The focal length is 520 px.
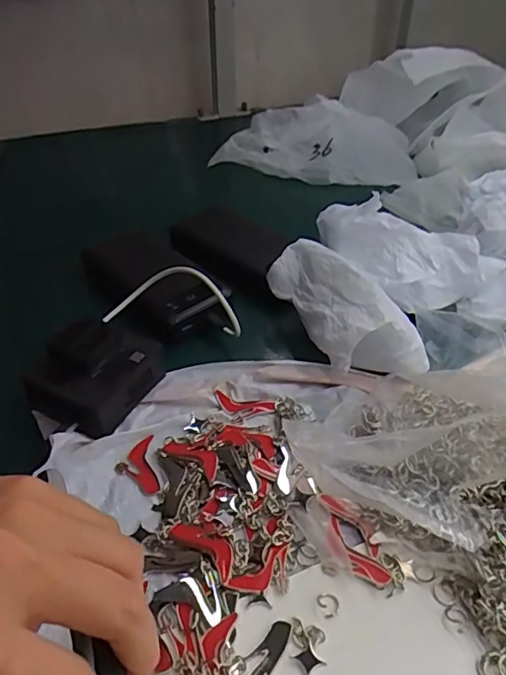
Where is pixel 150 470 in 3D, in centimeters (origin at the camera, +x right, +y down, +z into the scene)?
(-6.8, 8.8, 34.7)

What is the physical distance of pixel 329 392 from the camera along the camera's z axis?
0.390m

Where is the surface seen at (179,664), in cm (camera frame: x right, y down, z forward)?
(-3.6, 15.8, 25.3)

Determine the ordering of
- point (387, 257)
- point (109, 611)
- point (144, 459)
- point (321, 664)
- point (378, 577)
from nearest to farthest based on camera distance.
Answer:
point (109, 611)
point (321, 664)
point (378, 577)
point (144, 459)
point (387, 257)

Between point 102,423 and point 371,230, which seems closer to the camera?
point 102,423

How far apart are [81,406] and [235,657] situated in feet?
0.599

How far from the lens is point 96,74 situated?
78.6 cm

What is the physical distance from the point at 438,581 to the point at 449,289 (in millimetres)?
235

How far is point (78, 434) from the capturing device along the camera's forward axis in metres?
0.353

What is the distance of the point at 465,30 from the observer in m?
0.817

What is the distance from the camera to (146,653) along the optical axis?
0.178 meters

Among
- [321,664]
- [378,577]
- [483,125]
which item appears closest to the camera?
[321,664]

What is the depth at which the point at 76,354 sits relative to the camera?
363 millimetres

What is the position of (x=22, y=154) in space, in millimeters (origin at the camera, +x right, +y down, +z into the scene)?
(-345, -274, 783)

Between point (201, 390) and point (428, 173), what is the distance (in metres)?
0.442

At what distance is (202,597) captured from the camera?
27.6 centimetres

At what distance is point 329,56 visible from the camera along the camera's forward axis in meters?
0.933

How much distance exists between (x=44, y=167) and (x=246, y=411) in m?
0.628

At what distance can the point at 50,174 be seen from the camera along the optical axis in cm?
81.7

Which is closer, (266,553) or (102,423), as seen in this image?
(266,553)

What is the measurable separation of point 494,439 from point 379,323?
0.101 m

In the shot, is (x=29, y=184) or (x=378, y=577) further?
(x=29, y=184)

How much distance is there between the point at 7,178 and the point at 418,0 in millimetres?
715
